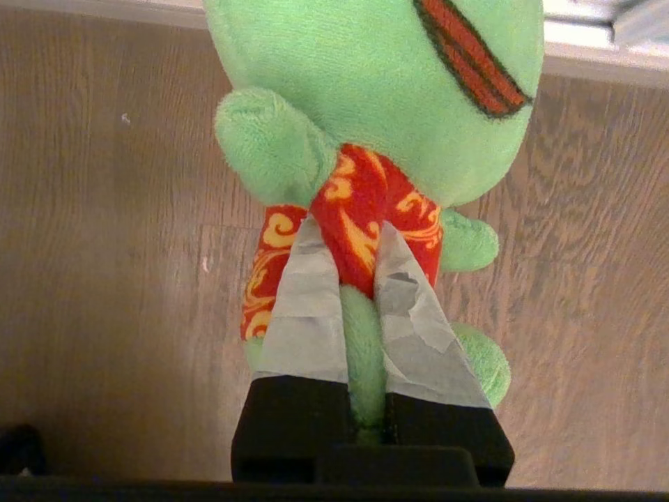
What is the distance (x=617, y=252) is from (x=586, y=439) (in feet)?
0.875

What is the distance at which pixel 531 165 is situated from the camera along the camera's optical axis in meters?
0.577

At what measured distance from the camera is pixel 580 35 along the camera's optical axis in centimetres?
49.0

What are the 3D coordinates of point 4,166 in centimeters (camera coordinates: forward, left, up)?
(51.4, 39.9, 10.2)

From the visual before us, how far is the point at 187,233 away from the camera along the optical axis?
1.790 feet

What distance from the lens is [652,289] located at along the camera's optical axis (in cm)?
62.3

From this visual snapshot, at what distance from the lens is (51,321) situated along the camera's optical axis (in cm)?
54.2

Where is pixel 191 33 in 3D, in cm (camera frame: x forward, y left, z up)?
(51.7, 16.8, 25.6)

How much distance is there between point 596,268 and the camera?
0.611 m

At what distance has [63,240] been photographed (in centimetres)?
53.1

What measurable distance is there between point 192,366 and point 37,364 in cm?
19.8

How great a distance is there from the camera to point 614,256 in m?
0.611

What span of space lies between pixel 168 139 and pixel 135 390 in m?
0.323

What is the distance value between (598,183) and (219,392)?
0.560 metres
